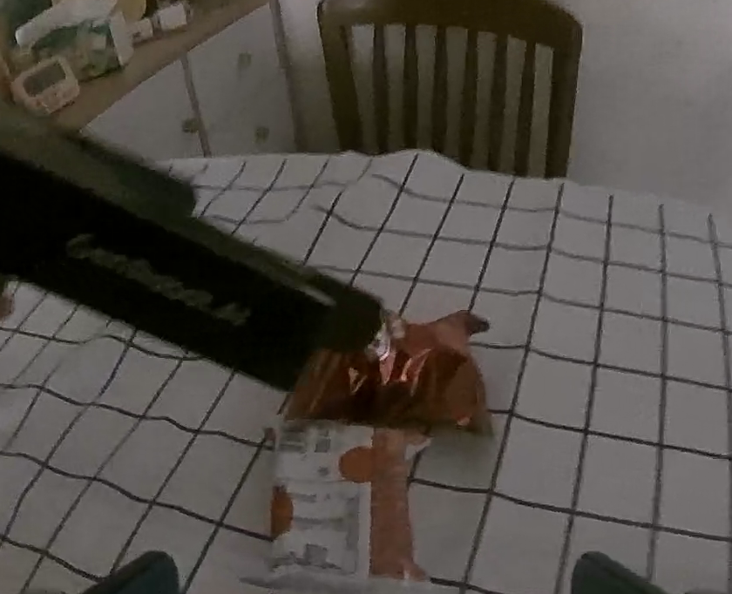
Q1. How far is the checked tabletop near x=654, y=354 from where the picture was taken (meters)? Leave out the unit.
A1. 0.331

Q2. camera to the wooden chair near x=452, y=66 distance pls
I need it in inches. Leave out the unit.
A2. 40.3

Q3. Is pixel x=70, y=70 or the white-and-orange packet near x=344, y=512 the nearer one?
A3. white-and-orange packet near x=344, y=512

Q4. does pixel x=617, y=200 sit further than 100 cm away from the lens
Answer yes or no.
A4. no

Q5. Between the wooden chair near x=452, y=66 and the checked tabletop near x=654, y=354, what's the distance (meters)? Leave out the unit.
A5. 0.805

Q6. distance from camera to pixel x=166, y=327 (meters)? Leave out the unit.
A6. 0.124

